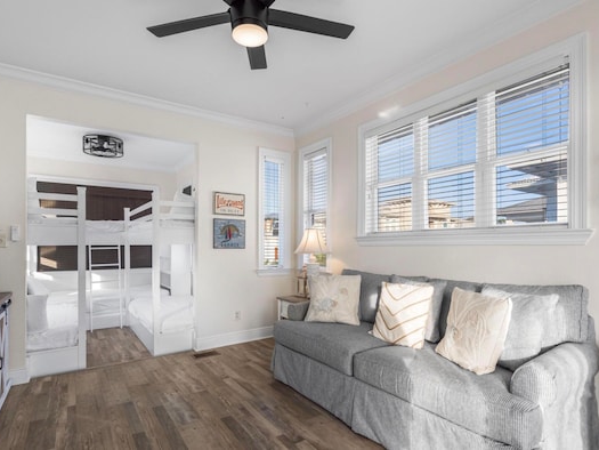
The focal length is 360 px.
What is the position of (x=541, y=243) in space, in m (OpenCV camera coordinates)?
(1.63, 0.13, 2.36)

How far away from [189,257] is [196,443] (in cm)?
322

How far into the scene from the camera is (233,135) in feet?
14.9

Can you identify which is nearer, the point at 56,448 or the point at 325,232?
the point at 56,448

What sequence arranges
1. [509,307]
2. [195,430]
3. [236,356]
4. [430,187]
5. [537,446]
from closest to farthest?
[537,446] < [509,307] < [195,430] < [430,187] < [236,356]

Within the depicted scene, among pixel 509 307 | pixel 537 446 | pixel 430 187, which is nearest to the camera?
pixel 537 446

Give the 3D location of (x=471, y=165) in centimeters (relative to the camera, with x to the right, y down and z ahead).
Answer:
(139, -48, 285)

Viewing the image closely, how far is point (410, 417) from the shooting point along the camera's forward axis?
6.65 feet

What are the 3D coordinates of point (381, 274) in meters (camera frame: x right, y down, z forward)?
(0.81, 0.49, 3.49)

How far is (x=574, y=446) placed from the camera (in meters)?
1.81

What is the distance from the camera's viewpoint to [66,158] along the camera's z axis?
583cm

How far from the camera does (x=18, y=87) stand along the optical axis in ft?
11.0

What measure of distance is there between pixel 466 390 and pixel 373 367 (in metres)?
0.60

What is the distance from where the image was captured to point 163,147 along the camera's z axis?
17.8 feet

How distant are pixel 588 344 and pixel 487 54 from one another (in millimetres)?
2144

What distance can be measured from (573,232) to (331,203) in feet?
8.24

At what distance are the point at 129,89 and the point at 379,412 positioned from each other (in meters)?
3.72

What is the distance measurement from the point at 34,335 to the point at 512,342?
4014 millimetres

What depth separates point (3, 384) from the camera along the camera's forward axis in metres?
2.94

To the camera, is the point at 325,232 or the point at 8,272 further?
the point at 325,232

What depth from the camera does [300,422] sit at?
2501 mm

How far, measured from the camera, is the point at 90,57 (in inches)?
122
